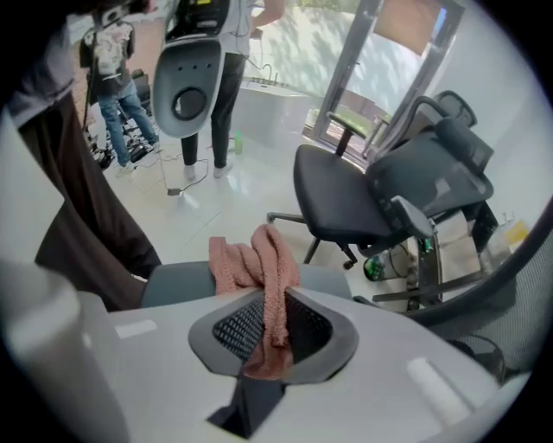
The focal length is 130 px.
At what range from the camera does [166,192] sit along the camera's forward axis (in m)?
0.856

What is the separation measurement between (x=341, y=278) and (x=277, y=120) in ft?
4.739

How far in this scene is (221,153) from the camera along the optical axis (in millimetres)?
883

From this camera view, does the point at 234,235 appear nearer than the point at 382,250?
No

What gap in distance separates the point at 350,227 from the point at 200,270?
39.6 centimetres

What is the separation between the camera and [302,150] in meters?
0.565

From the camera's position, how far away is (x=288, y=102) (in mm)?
1017

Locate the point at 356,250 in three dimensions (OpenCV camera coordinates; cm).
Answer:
(61.7, 23.9, 91.4)

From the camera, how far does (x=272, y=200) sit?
1.003 m

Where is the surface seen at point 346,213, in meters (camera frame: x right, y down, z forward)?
(0.232, -0.022, 0.405)

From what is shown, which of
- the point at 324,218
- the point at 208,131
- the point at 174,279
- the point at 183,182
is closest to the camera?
the point at 174,279

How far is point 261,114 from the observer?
44.59 inches

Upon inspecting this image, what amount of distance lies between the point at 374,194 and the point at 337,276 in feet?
2.310

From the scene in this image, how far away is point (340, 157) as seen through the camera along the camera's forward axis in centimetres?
63.8

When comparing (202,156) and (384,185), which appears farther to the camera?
(202,156)

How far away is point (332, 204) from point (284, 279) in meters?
0.366

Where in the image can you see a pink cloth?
[260,264]

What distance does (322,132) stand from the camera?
1632 millimetres
